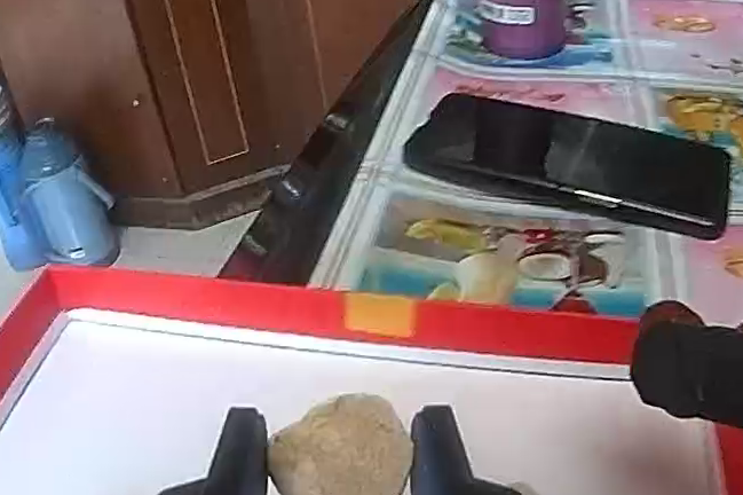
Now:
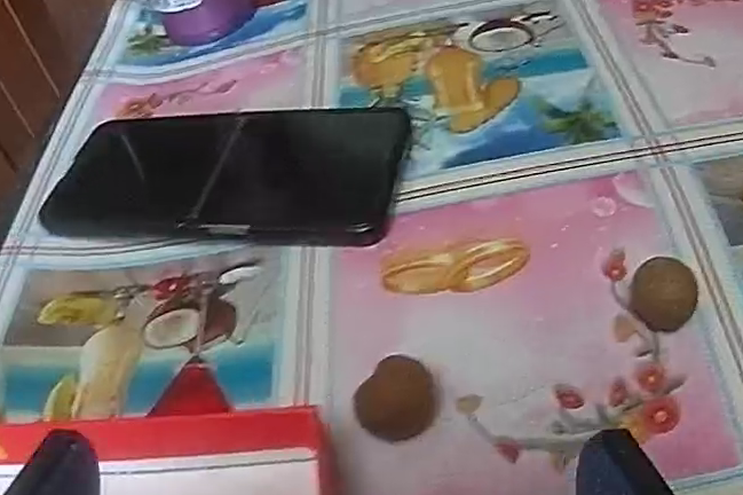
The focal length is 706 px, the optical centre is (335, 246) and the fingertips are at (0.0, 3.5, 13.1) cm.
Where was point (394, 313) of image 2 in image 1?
[738, 289]
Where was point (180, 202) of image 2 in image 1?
[550, 169]
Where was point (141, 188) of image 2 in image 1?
[509, 150]
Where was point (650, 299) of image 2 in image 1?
out of view
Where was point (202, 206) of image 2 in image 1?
[572, 176]
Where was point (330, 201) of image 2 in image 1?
[682, 199]
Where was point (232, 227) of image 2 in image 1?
[604, 198]
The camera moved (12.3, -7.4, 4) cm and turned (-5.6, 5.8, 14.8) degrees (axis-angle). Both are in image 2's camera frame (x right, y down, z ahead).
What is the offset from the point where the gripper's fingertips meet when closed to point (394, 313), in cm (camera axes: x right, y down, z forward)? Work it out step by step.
Same point in image 1: (738, 289)
Lens distortion: too large to triangulate
Depth by eye ≈ 24.8 cm
Right of the camera = (x - centre x) × depth / focal length = (394 - 335) × 24.8 / 706 = 2.1 cm
Down from the camera = (y - centre y) × depth / focal length = (313 - 246) × 24.8 / 706 = 2.4 cm
Offset = (right, down, depth) - fingertips = (2.1, 2.4, 24.8) - (0.0, 3.5, 13.1) = (2.1, -1.1, 11.7) cm
Between the fingers? no
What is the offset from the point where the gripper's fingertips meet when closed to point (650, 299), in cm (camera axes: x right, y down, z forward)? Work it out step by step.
Same point in image 1: out of view, so can't triangulate
Depth by eye ≈ 20.6 cm
Right of the camera ≈ 9.9 cm
Down from the camera ≈ 1.7 cm
Offset = (right, down, depth) - fingertips = (9.9, 1.7, 20.6) - (0.0, 3.5, 13.1) = (9.9, -1.8, 7.5) cm
Between the fingers? no
